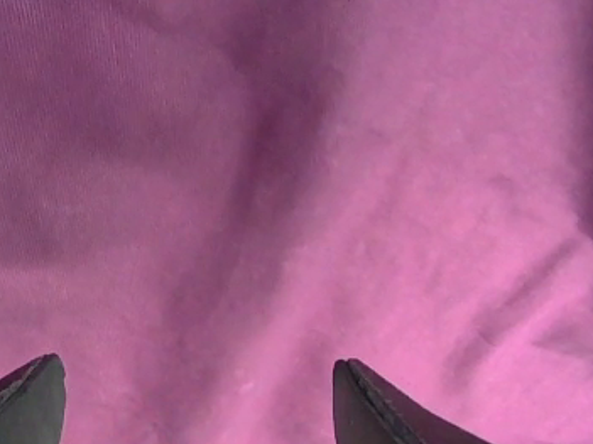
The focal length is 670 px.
* **depth of the spot at (424,142) (inches):** 6.8
* **depth to the spot at (17,311) (inches):** 6.7
* **Euclidean the spot at (200,14)–the spot at (220,438) (inches):** 6.3
* **distance camera to the spot at (541,24) (inches):** 6.3
